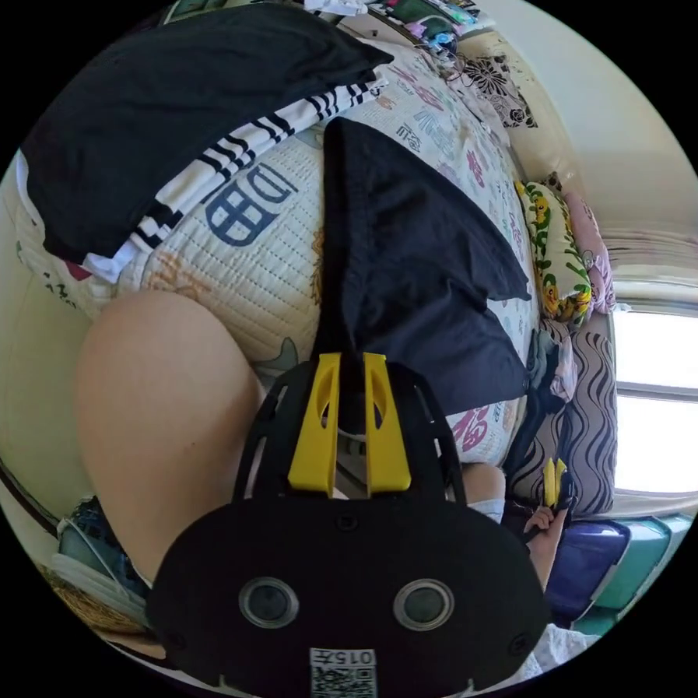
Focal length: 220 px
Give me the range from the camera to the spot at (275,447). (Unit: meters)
0.071 meters
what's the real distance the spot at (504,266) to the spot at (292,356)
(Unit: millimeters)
566 millimeters
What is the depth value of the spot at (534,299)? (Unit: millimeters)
861 millimeters
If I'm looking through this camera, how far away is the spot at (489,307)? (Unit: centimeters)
41.2 centimeters
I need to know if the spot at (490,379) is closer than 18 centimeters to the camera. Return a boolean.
false
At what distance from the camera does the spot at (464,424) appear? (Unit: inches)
14.9 inches
